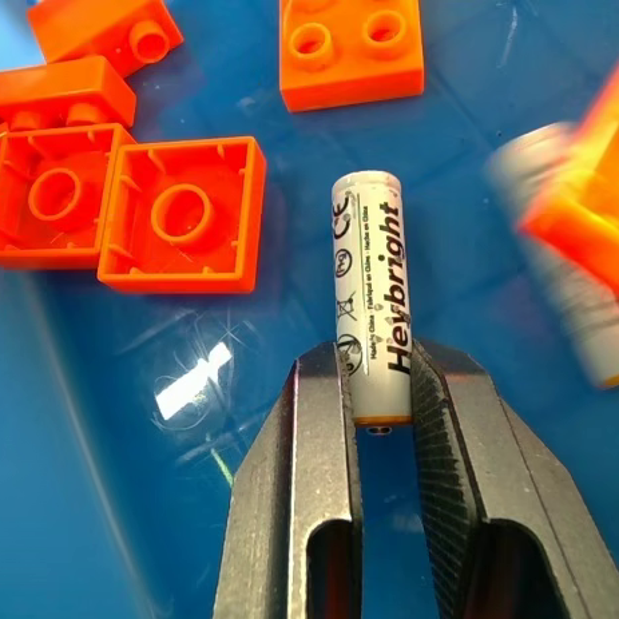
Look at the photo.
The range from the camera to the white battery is 4 in.
